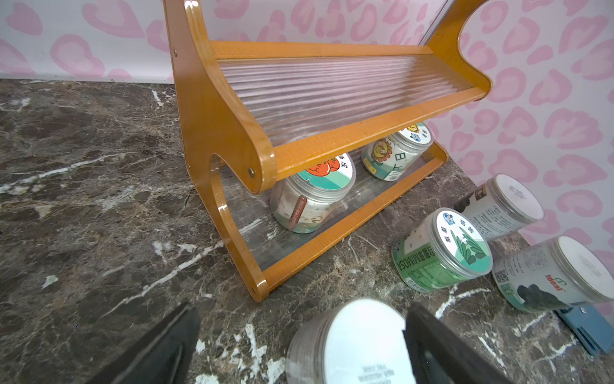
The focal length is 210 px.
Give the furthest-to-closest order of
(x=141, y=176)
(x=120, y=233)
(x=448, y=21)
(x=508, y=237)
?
(x=508, y=237), (x=448, y=21), (x=141, y=176), (x=120, y=233)

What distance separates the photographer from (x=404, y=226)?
0.37m

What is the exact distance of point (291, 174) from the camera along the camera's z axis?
14.4cm

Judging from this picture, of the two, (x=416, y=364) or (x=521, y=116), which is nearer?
(x=416, y=364)

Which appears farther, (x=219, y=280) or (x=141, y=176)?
(x=141, y=176)

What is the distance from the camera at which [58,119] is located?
0.28m

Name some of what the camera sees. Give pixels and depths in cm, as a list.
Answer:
- shelf (335,141): 16.9 cm
- green jar (431,262): 26.7 cm

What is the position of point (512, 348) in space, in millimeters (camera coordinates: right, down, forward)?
(304, 210, 306)

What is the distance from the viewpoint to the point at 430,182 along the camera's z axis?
466 mm

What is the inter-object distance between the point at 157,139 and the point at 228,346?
272 millimetres

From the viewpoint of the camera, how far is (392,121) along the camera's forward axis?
0.715 ft

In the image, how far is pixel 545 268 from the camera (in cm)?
31.0

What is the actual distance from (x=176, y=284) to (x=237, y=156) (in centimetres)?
16.3

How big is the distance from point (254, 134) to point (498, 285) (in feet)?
1.52

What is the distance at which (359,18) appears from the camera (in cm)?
47.6

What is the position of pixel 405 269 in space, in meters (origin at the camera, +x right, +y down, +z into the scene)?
(0.148, 0.103, 0.301)

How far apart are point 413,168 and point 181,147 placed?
45.0cm

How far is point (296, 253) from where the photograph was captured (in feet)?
0.84
